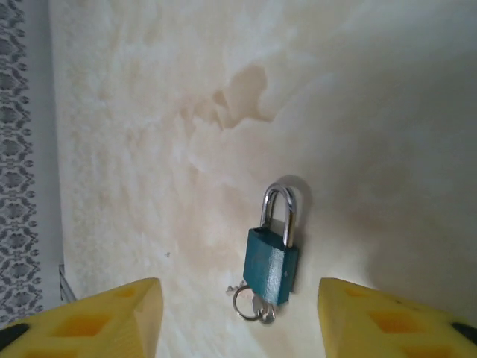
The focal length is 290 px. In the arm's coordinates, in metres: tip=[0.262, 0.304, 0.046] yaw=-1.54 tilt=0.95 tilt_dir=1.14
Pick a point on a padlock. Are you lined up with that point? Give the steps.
Padlock: at (272, 259)
Where the gripper would land if lowered straight down: (310, 267)
Offset right in the image ≈ -0.012 m
Offset up in the image ≈ 0.002 m
Image right, in the arm's axes = (cos(yaw), sin(yaw)) = (cos(-1.54), sin(-1.54)) = (0.031, -1.000)
Image up, in the arm's axes = (-sin(yaw), cos(yaw)) = (1.000, 0.031)
Move = offset right × image right + offset up × image up = -0.012 × (0.031, -1.000) + 0.002 × (1.000, 0.031) = (0.002, 0.012) m
New position = tip + move = (0.262, 0.304) + (0.002, 0.012) = (0.264, 0.316) m
Length of the move = √(0.002² + 0.012²) = 0.012 m
Lined up (within 0.02 m)? 0.012 < 0.02, so yes
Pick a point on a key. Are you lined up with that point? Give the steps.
Key: at (261, 309)
Where the gripper would land if lowered straight down: (310, 267)
Offset right in the image ≈ -0.027 m
Offset up in the image ≈ -0.028 m
Image right, in the arm's axes = (cos(yaw), sin(yaw)) = (cos(-1.54), sin(-1.54)) = (0.031, -1.000)
Image up, in the arm's axes = (-sin(yaw), cos(yaw)) = (1.000, 0.031)
Move = offset right × image right + offset up × image up = -0.027 × (0.031, -1.000) + (-0.028) × (1.000, 0.031) = (-0.029, 0.026) m
New position = tip + move = (0.262, 0.304) + (-0.029, 0.026) = (0.233, 0.330) m
Length of the move = √((-0.029)² + 0.026²) = 0.039 m
Lined up (within 0.02 m)? 0.039 ≥ 0.02, so no
